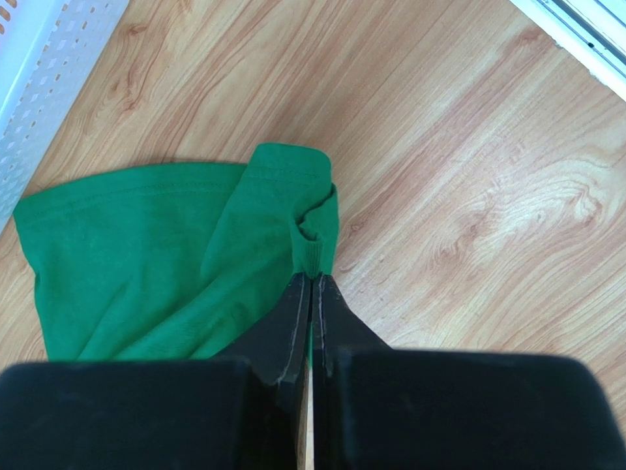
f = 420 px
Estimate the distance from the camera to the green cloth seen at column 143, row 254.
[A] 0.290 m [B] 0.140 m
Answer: A
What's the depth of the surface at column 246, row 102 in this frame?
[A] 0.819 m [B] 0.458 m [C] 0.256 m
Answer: C
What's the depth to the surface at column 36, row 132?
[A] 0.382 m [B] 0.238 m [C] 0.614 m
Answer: B
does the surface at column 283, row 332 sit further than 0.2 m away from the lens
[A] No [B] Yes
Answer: A
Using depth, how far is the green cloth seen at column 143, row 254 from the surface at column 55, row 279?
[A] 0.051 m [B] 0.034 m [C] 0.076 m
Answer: C
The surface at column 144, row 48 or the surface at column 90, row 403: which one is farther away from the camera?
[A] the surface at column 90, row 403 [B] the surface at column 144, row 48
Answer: B
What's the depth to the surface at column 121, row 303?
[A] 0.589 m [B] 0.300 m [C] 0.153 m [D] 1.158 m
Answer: B
